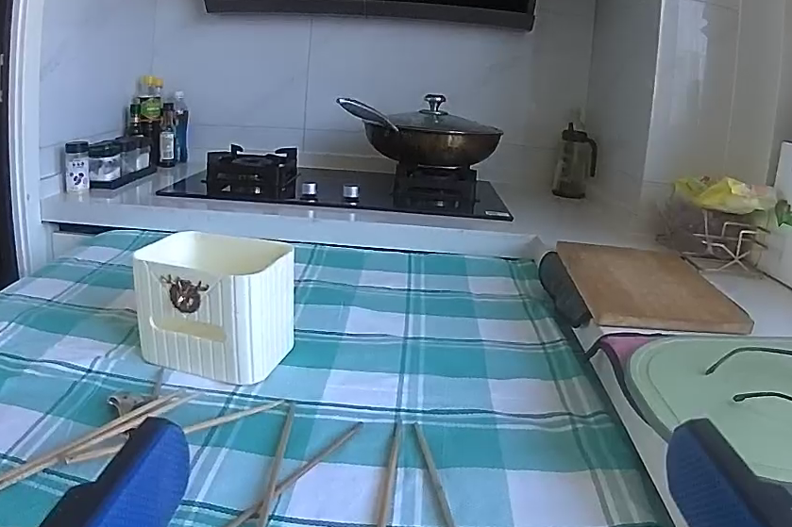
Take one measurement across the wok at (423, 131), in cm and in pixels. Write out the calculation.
Physical size ~ 30.0 cm
Edge pixels: (365, 131), (501, 131)
Apparent size = 501 - 365 = 136 px
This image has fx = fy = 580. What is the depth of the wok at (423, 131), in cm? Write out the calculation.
Depth = focal length * physical size / apparent size = 580 * 30.0 / 136 = 127.9 cm
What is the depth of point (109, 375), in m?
0.560
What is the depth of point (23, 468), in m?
0.379
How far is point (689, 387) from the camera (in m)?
0.494
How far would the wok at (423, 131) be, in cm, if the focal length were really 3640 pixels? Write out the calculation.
Depth = focal length * physical size / apparent size = 3640 * 30.0 / 136 = 802.9 cm
